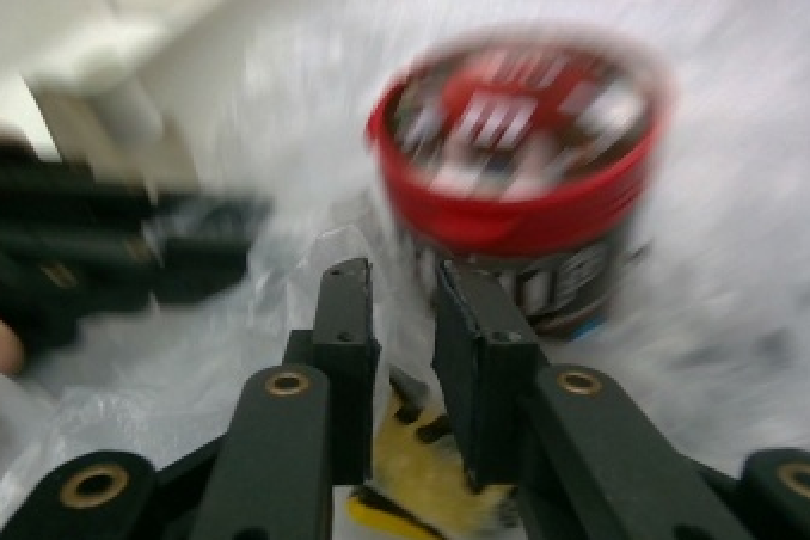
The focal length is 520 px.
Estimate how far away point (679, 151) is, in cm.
18.6
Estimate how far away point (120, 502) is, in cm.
5.2
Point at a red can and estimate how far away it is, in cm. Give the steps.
Position in the image: (517, 125)
Opposite edges: (372, 119), (636, 203)
Size in pixels = √((636 - 372)² + (203 - 119)²) = 277 px
Physical size ≈ 6.4 cm
Distance = focal length × physical size / size in pixels = 520 × 6.4 / 277 = 12.0 cm
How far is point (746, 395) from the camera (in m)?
0.130
